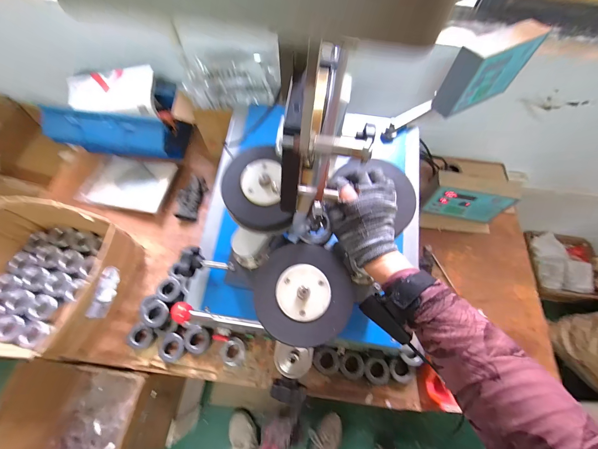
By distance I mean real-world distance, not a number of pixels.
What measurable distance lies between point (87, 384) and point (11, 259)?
0.46m

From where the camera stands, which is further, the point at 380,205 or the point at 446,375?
the point at 380,205

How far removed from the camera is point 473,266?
31.78 inches

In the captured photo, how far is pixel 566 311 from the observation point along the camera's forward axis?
4.193 feet

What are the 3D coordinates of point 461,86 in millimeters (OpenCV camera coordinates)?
(364, -308, 596)

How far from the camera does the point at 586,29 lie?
674mm

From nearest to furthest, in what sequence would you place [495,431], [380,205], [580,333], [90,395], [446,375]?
[495,431] → [446,375] → [380,205] → [90,395] → [580,333]

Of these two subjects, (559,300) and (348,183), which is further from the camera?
(559,300)

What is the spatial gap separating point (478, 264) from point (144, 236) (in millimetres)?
1031

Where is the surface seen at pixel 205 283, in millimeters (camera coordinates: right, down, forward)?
(-199, 127, 570)

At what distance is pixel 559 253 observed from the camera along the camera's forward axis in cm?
133.2

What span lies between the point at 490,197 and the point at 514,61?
343 mm

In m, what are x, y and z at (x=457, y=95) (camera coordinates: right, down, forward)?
(0.364, -0.296, 0.613)

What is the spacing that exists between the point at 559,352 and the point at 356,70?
1.49 metres

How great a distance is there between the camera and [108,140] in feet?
2.66

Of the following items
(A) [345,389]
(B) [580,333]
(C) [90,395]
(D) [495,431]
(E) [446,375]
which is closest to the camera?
(D) [495,431]

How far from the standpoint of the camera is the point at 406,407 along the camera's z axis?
661 mm

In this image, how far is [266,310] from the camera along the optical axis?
1.147 ft

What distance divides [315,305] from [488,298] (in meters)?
0.70

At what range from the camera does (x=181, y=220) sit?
843 millimetres

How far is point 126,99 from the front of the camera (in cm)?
79.7

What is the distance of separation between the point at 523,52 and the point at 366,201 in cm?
60.8

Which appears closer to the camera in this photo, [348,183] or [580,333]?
[348,183]
